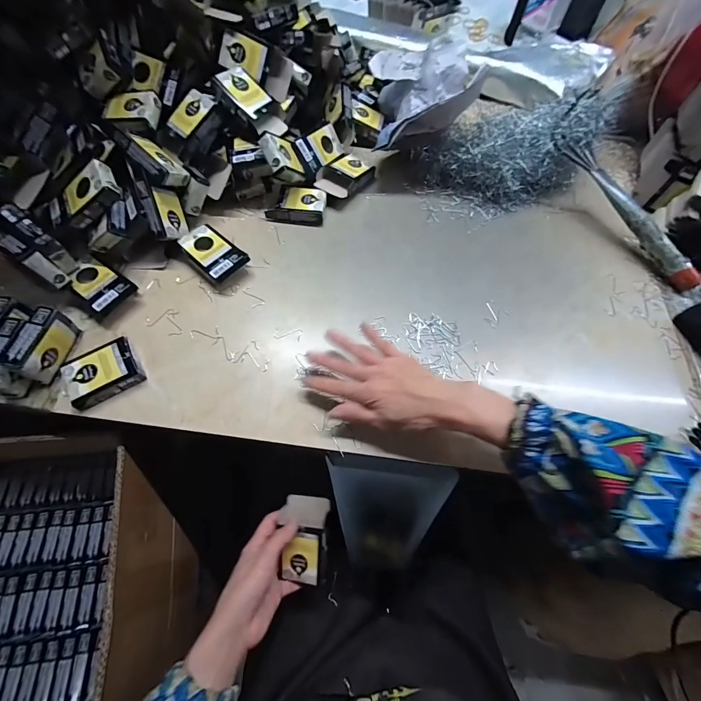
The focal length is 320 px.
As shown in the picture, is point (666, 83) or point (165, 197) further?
point (666, 83)

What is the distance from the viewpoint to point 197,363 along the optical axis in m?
0.39

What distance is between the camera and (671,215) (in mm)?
461

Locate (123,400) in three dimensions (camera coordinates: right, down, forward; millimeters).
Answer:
(-258, 57, 369)

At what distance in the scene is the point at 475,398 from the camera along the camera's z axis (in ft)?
1.02

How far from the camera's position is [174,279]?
17.48 inches

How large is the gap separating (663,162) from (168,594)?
0.93 metres

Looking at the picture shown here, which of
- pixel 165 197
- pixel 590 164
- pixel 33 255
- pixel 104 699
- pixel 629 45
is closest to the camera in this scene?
pixel 104 699

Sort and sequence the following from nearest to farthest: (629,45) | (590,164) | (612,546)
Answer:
(612,546) → (590,164) → (629,45)

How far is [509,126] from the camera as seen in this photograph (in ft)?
1.50

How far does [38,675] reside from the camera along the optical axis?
1.298 feet

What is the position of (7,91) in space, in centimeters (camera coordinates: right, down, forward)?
(-41.8, -31.5, 39.4)

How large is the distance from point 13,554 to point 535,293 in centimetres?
80.5

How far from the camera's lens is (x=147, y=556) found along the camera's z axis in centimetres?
40.3

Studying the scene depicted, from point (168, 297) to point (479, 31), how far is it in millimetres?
932

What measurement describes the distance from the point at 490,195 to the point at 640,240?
221mm

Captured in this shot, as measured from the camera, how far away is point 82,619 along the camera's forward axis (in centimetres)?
42.2

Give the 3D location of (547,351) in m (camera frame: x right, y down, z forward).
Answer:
(0.254, 0.001, 0.417)

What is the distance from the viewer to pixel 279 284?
447mm

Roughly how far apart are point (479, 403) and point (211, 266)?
36.7cm

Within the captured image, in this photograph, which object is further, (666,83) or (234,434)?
(666,83)

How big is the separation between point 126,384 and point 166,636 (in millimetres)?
330

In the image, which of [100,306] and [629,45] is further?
[629,45]
